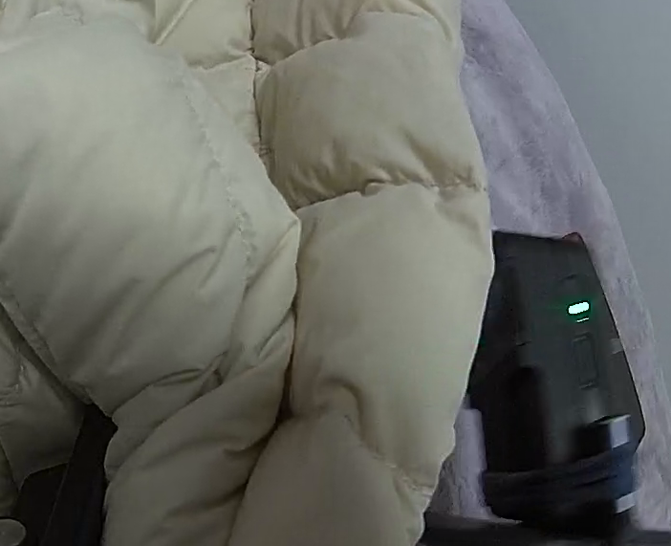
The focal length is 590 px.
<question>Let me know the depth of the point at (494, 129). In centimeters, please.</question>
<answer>34.5 cm</answer>
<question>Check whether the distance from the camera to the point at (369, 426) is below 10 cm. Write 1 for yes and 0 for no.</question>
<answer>1</answer>
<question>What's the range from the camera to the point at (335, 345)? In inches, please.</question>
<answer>3.2 in</answer>
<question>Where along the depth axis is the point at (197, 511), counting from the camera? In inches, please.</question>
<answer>2.9 in</answer>
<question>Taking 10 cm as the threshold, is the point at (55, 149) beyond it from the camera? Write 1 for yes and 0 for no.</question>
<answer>0</answer>
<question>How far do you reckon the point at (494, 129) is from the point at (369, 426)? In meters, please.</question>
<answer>0.305 m</answer>
